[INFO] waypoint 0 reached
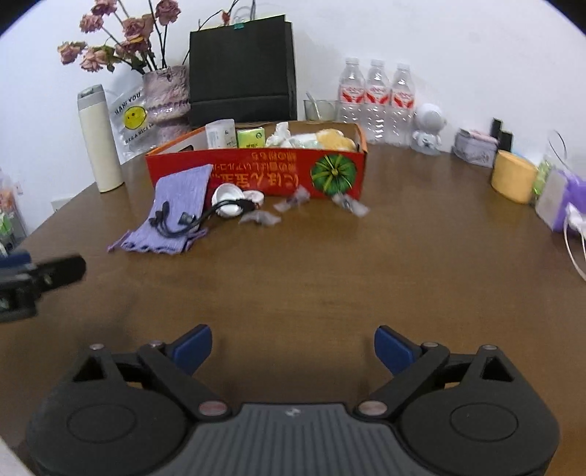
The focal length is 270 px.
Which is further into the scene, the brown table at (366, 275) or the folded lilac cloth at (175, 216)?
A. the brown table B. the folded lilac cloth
B
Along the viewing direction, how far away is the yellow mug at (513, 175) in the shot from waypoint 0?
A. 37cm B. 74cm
A
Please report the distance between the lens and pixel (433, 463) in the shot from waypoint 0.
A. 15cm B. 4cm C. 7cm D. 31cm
B
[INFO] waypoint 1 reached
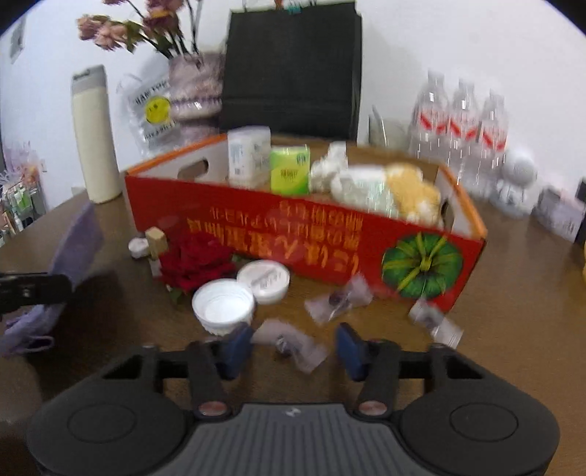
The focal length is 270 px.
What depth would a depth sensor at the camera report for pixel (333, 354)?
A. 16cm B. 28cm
A
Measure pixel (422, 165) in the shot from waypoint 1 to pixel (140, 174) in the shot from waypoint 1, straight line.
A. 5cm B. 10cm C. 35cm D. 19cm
C
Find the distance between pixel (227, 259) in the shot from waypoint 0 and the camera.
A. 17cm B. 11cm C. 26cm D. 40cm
C
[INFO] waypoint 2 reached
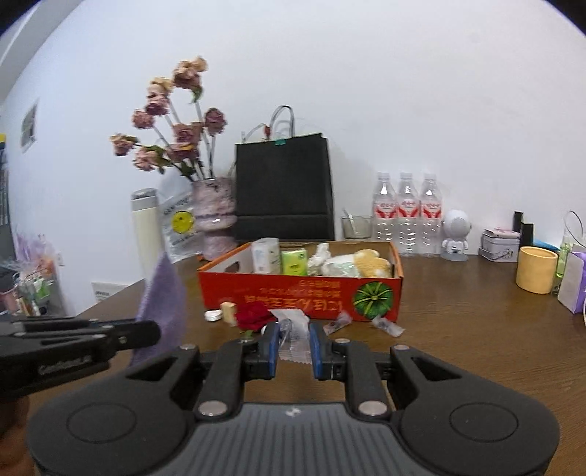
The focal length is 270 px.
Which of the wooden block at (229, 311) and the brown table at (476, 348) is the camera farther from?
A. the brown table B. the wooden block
B
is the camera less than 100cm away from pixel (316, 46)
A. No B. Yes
B
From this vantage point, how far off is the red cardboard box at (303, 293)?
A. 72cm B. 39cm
B
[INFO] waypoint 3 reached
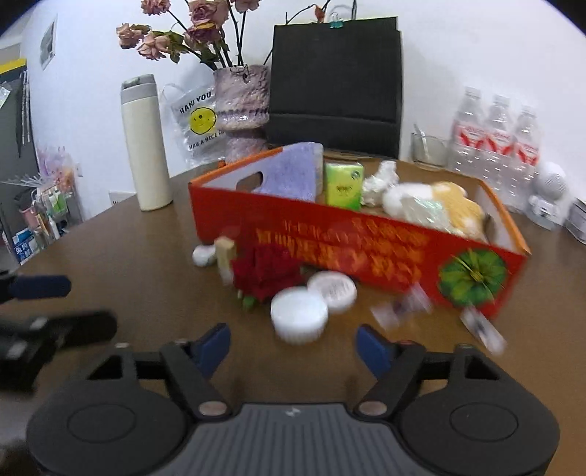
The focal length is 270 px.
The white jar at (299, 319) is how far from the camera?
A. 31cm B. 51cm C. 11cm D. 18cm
D
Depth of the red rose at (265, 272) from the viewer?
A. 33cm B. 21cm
B
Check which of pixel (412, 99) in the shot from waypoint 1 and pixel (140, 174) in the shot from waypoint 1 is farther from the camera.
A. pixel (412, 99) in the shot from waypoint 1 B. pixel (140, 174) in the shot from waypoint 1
A
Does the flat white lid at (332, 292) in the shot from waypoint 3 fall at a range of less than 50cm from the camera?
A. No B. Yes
B
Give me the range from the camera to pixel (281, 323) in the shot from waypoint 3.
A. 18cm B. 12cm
A
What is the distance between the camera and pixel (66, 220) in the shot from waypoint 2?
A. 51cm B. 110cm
B
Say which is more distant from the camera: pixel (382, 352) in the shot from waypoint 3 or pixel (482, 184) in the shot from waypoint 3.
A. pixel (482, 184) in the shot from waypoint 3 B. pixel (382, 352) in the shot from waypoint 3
A
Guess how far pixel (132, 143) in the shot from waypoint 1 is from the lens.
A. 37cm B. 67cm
B
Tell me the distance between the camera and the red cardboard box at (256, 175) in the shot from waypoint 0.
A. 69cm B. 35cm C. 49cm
B
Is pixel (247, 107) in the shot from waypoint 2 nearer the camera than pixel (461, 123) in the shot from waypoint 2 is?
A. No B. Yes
A
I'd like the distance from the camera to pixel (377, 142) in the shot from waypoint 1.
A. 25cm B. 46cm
B
